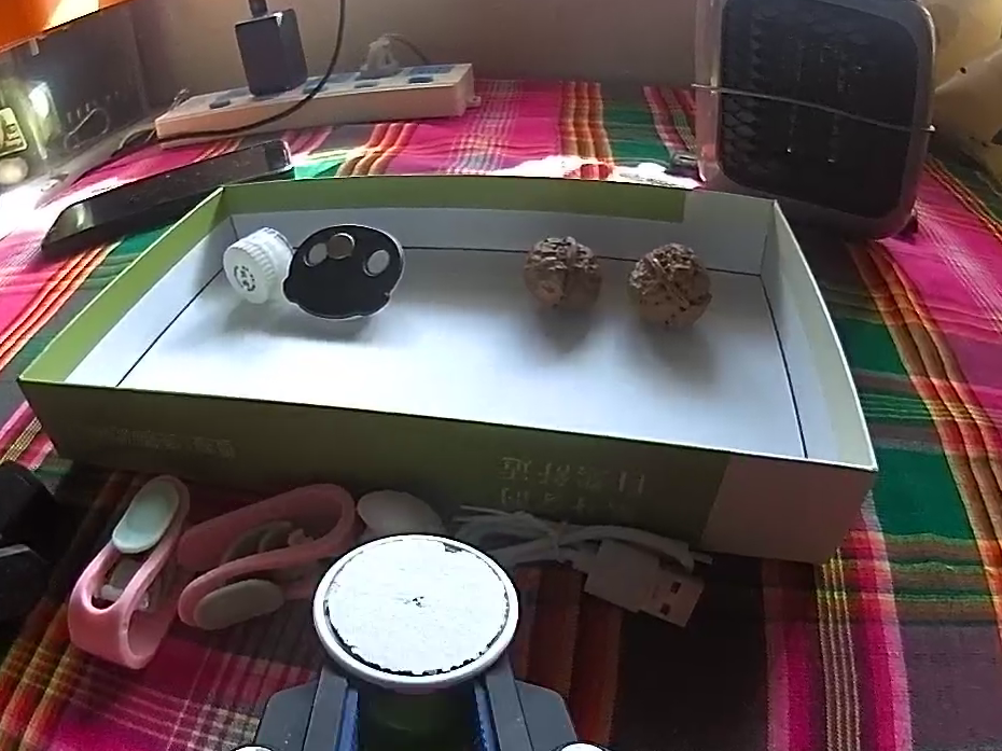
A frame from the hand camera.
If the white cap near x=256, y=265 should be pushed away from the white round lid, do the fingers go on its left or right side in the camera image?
right
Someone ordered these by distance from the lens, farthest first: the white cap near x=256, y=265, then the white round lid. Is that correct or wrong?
correct
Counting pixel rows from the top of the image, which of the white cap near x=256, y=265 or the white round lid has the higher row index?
the white round lid
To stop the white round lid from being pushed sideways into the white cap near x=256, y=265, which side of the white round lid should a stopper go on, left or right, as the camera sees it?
left
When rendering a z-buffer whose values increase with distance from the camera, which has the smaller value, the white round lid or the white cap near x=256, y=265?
the white round lid
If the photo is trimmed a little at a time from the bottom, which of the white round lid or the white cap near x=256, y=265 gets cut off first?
the white round lid
